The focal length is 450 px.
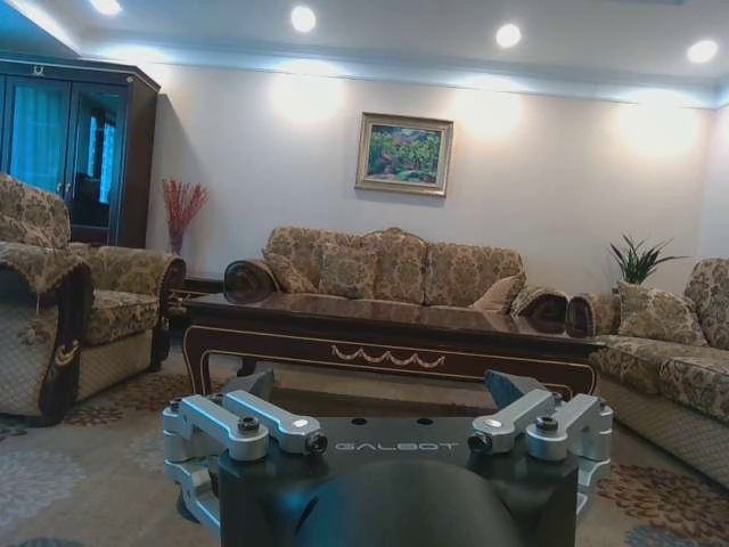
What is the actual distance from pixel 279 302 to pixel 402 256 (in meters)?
1.72

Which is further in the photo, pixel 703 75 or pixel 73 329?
pixel 703 75

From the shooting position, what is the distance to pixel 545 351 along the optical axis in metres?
1.80

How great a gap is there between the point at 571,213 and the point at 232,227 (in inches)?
116.35

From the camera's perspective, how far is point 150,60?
3.92m

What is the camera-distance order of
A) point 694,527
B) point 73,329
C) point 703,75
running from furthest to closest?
point 703,75 > point 73,329 > point 694,527

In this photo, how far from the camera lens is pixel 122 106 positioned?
3.51 metres

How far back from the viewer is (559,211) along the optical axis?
385.8cm

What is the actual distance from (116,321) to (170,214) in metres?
2.00

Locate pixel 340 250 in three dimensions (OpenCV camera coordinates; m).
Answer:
(-0.150, -0.204, 3.505)

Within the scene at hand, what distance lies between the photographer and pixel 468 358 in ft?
5.94

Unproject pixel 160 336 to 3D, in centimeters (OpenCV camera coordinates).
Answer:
(-112.5, 34.2, 251.4)

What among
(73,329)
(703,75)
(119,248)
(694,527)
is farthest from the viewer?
(703,75)

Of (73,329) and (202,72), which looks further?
(202,72)

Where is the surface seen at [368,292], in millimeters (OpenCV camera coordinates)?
(72, 124, 3456)

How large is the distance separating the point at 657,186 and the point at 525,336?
298.5cm

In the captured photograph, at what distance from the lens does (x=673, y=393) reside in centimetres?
185.4

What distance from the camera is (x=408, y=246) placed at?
3.64 meters

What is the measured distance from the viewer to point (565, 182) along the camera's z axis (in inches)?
151.58

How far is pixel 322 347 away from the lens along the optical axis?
1826 mm

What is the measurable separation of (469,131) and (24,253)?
3370 mm

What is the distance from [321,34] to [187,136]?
1.45m
